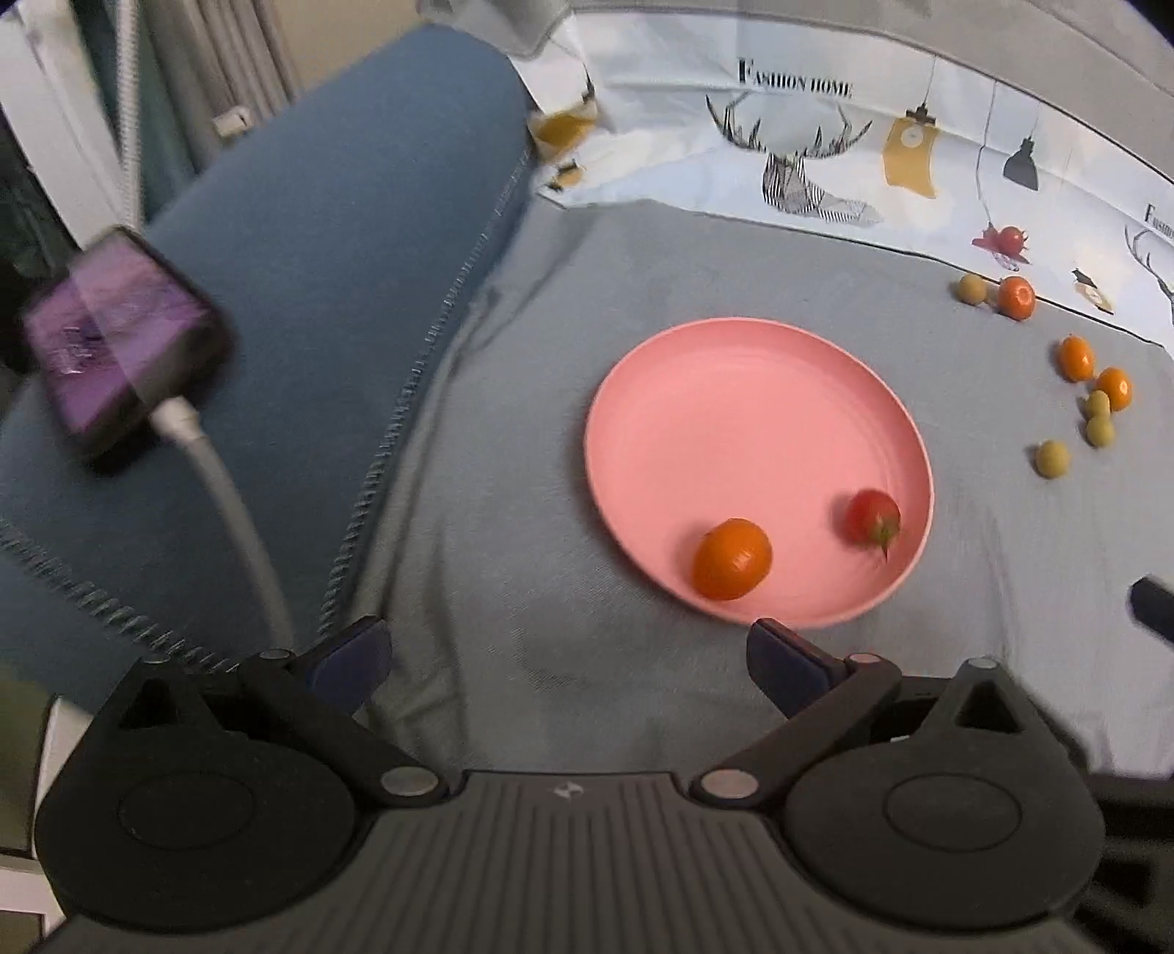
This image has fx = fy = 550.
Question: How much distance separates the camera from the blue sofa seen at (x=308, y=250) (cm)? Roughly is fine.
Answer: 22

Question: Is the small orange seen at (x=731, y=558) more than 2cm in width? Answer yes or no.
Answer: Yes.

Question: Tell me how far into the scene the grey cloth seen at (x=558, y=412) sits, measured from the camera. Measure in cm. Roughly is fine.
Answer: 32

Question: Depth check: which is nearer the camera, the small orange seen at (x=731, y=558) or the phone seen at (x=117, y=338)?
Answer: phone

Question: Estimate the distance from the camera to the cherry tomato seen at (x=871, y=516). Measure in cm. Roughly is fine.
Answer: 26

